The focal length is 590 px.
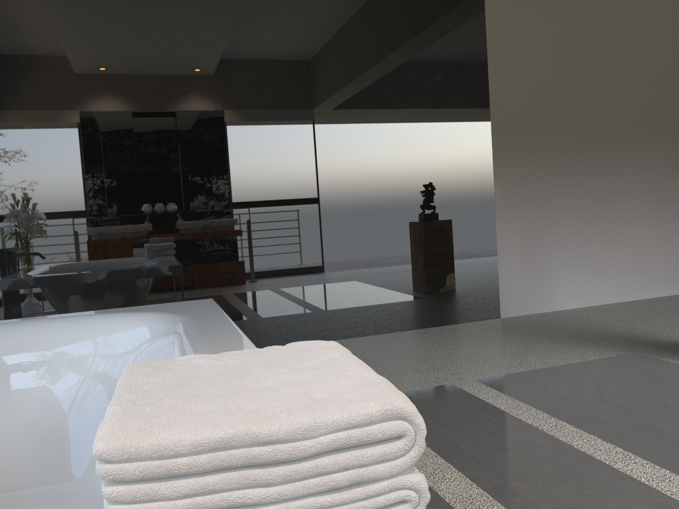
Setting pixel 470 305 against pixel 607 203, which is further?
pixel 607 203

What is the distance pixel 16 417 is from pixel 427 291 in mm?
2658

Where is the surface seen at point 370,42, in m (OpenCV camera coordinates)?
(0.20, -1.34, 3.82)

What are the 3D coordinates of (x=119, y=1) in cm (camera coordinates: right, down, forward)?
(-125, -141, 335)

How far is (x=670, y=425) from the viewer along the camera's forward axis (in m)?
2.06

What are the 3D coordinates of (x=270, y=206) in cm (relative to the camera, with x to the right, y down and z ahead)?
(-43, -26, 365)

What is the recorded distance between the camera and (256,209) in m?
3.63

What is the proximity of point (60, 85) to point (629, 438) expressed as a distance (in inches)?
127

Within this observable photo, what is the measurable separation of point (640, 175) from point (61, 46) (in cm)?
411

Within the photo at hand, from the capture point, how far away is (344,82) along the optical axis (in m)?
3.77

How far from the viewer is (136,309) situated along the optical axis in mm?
2229

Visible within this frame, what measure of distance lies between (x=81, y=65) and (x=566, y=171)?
131 inches

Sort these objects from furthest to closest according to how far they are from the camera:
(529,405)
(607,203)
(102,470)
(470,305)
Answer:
(607,203) > (470,305) > (529,405) > (102,470)

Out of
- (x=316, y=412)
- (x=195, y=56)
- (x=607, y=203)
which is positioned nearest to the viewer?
(x=316, y=412)

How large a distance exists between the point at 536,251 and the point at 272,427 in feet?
13.2

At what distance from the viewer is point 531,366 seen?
290 cm

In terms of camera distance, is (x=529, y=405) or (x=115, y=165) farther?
(x=115, y=165)

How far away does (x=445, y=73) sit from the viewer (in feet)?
13.1

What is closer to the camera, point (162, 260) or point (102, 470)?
point (102, 470)

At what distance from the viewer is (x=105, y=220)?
3.36 meters

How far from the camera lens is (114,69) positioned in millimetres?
3350

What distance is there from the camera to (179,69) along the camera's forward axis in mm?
3458

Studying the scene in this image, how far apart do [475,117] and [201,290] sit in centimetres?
219
